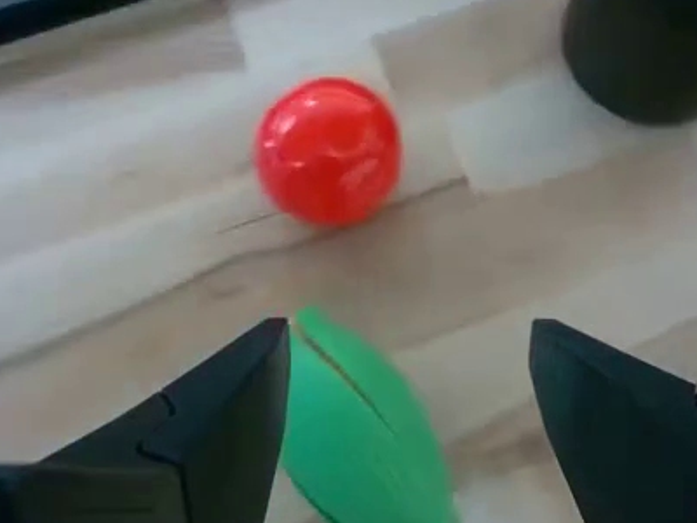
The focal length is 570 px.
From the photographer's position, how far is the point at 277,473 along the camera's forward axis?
0.21 m

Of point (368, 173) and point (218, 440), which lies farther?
point (368, 173)

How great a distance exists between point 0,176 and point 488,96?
20.9 cm

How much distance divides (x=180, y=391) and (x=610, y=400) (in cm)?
5.9

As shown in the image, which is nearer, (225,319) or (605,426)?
(605,426)

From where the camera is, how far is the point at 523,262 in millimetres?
222

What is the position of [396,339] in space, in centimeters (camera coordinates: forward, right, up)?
(21.9, 1.9, -3.0)

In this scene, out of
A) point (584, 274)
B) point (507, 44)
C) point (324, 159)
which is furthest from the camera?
point (507, 44)

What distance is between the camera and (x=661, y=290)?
0.711ft

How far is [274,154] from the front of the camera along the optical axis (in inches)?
7.95

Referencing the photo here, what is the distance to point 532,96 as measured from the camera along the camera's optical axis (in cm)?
23.5

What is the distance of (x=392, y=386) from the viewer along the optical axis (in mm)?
183

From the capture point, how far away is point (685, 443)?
0.207ft

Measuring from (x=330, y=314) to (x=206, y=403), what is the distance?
0.499 feet

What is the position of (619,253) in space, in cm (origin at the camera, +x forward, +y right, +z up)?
(22.1, 10.8, 0.3)

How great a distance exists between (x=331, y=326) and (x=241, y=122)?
0.10 metres

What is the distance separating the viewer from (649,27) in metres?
0.17
